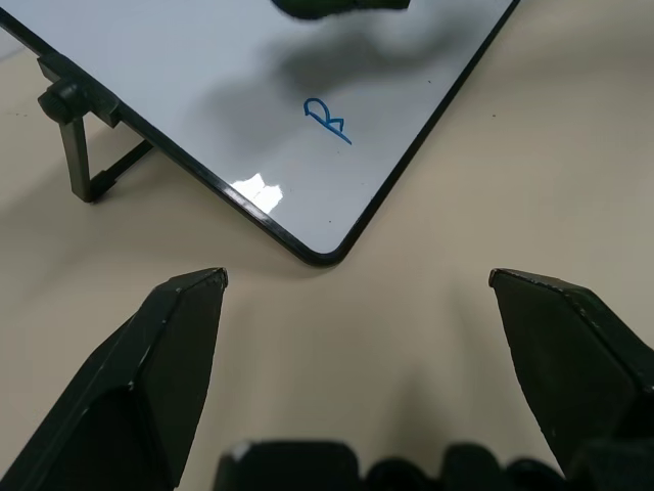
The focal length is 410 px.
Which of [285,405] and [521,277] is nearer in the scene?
[521,277]

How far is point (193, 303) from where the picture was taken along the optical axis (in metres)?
0.079

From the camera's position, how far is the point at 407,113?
19.0 centimetres

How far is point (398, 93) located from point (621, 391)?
164mm

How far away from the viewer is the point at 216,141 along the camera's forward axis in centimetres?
15.5

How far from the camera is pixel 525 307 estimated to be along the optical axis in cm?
8.8

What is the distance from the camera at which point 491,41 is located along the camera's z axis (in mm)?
233

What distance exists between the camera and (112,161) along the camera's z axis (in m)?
0.211

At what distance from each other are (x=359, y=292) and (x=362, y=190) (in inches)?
1.74

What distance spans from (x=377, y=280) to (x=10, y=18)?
16.4cm

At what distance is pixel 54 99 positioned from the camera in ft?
0.430

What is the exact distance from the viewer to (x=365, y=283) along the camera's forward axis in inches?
6.00

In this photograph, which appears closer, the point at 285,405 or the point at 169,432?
the point at 169,432

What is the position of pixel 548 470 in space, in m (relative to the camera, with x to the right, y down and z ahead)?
(0.030, 0.031, 0.054)

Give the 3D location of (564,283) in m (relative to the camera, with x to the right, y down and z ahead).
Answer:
(0.048, 0.007, 0.081)

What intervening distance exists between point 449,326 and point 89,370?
0.107m

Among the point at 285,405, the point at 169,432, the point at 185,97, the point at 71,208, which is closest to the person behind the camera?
the point at 169,432

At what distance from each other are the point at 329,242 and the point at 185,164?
0.061 meters

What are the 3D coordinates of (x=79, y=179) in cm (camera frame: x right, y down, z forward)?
(-10.8, -2.9, 17.2)

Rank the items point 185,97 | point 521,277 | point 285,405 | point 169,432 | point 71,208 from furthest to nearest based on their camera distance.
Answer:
point 71,208
point 185,97
point 285,405
point 521,277
point 169,432

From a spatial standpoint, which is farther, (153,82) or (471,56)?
(471,56)

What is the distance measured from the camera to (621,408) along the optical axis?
60 mm

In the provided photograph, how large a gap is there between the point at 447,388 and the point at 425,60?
16.3 centimetres
